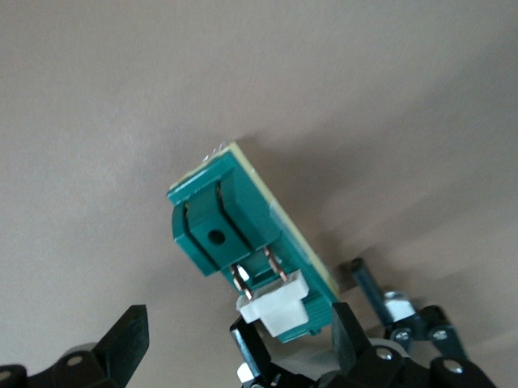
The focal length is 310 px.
Could you estimate how far the switch near column 243, row 226 is from the camera? Write numbers in words.
Fourteen centimetres
Up or down from the gripper's aim in the wrist cam: how far to the switch near column 243, row 226? Write numbers in words.
Up five centimetres
